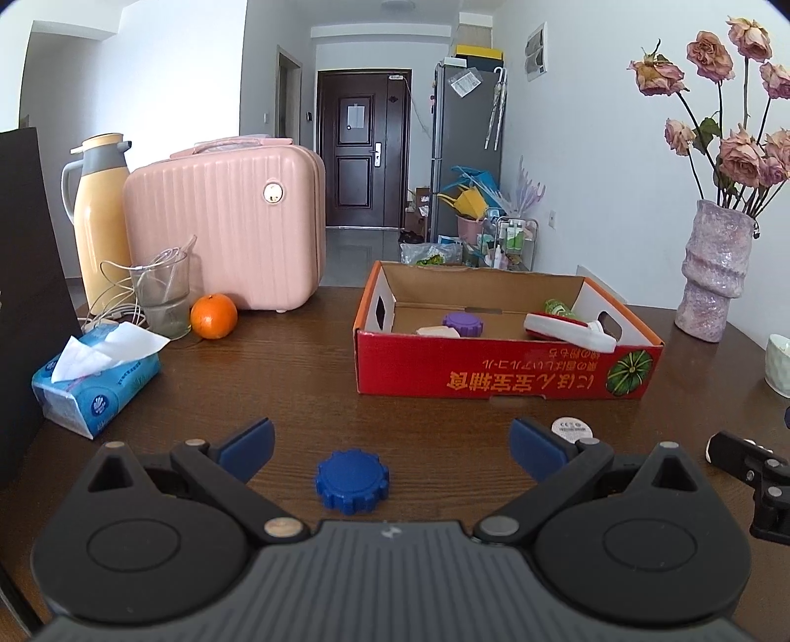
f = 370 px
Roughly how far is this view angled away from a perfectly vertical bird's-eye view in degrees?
65
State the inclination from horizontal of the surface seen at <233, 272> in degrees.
88
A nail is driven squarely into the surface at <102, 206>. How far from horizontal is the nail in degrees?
7
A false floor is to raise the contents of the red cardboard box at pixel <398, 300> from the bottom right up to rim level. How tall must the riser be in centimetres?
6.9
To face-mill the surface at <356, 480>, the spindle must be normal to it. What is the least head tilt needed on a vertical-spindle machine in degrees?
2
